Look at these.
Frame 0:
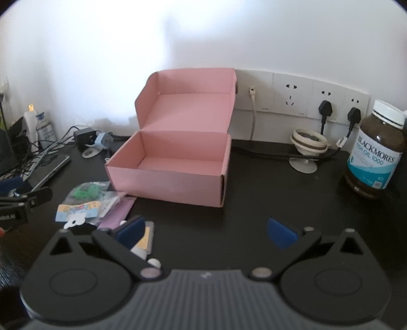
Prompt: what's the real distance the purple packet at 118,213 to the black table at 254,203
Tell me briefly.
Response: I get 19.3 cm.

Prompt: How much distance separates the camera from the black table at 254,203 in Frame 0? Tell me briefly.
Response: It's about 26.2 cm away.

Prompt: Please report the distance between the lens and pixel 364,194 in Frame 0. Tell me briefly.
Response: 23.6 cm or so.

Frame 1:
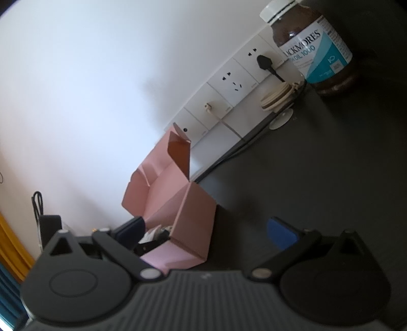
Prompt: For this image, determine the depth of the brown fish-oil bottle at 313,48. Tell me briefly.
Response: Roughly 17.8 cm.

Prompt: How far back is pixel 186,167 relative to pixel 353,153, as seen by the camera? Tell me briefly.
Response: I'd say 17.1 cm.

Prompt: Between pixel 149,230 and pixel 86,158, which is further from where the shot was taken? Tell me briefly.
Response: Pixel 86,158 is deeper.

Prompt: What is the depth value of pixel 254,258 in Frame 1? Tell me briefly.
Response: Roughly 15.9 cm.

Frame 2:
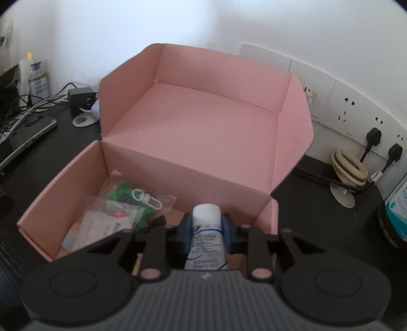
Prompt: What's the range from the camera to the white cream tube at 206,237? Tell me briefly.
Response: I'd say 11.7 cm.

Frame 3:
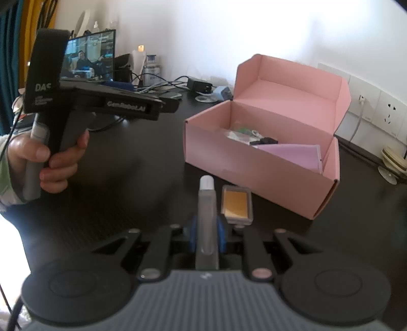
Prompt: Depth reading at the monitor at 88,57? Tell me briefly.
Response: It's 48.8 cm away.

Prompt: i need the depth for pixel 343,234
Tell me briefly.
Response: I'd say 16.0 cm.

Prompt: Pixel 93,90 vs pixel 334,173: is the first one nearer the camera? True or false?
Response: true

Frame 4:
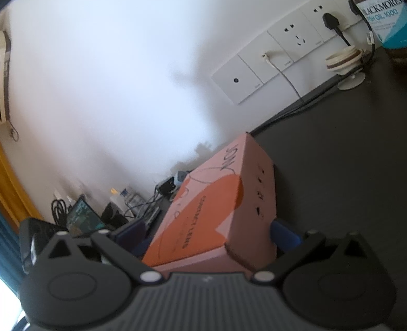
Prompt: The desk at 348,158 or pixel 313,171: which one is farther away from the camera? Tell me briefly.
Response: That would be pixel 313,171.

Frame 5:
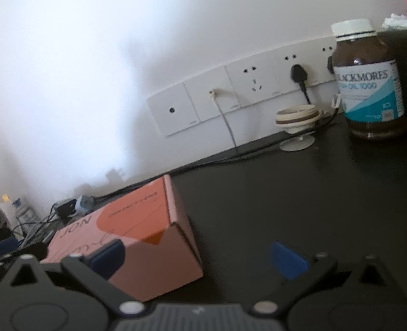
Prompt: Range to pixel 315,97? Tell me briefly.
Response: The camera is 39.9 cm from pixel 315,97.

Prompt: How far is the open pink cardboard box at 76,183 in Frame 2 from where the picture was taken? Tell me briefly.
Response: It's about 14.2 cm away.

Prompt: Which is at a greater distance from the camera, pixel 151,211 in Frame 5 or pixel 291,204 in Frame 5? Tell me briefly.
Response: Pixel 291,204 in Frame 5 sits farther back.

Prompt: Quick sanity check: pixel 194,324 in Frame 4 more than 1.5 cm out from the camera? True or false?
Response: true

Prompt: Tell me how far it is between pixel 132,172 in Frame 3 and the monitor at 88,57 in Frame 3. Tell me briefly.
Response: My estimate is 59.3 cm.

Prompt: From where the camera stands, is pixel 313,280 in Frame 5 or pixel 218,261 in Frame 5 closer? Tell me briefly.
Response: The closer one is pixel 313,280 in Frame 5.

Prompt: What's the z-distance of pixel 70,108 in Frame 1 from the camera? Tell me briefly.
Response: Somewhere near 50.4 cm.

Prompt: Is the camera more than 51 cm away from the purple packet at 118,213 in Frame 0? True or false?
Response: false

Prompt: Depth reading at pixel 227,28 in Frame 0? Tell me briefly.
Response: About 29.5 cm from the camera.

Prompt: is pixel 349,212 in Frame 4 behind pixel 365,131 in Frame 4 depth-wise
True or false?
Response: false

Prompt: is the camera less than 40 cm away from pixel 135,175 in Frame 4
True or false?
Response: false

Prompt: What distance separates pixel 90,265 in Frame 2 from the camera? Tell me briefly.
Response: The camera is 5.3 cm from pixel 90,265 in Frame 2.

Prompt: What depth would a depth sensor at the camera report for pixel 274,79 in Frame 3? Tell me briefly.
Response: Close to 32.0 cm.

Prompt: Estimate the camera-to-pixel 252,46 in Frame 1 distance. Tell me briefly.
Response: 34.0 cm from the camera.

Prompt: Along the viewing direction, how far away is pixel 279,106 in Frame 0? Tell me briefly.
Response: Somewhere near 36.6 cm.

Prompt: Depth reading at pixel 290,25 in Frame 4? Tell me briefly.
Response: 28.3 cm or so.

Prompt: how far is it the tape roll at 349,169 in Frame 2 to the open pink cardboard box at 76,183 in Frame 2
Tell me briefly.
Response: Somewhere around 38.8 cm.

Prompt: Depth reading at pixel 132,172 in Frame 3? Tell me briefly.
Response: Approximately 22.4 cm.

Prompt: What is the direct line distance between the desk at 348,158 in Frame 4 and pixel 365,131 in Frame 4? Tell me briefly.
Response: That's roughly 4.3 cm.

